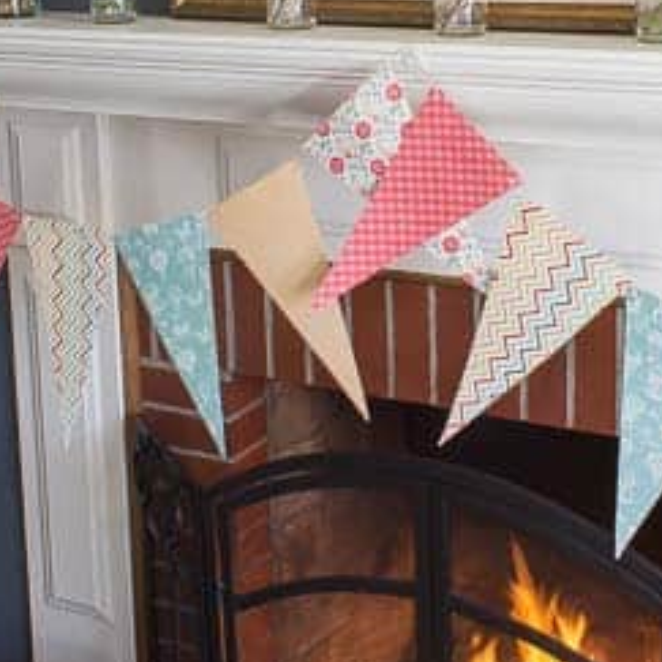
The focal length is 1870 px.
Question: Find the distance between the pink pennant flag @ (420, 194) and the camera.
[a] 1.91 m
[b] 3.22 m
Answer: a

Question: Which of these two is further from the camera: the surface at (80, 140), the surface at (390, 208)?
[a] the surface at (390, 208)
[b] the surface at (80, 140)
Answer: b

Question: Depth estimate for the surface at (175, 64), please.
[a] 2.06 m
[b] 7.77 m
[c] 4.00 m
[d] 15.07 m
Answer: a

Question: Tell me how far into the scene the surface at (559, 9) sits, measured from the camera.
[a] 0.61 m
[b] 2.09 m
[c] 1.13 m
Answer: b

